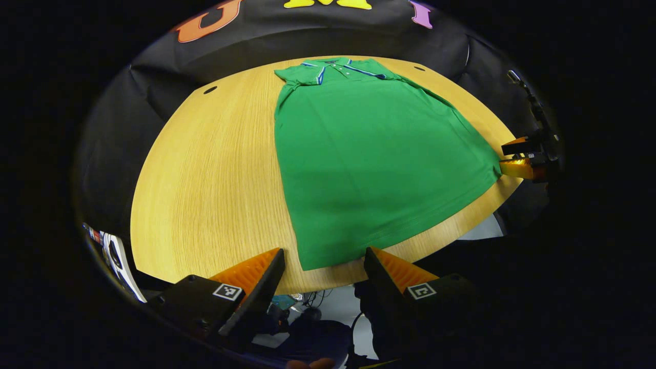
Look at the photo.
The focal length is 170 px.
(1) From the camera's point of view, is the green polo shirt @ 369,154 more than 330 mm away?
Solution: no
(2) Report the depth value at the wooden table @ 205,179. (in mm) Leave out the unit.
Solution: 180
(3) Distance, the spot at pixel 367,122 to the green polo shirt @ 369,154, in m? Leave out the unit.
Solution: 0.066
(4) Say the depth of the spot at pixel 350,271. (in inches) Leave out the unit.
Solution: 5.3
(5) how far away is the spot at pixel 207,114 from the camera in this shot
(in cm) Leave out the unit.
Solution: 26.5
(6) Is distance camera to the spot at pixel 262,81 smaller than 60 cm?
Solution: yes
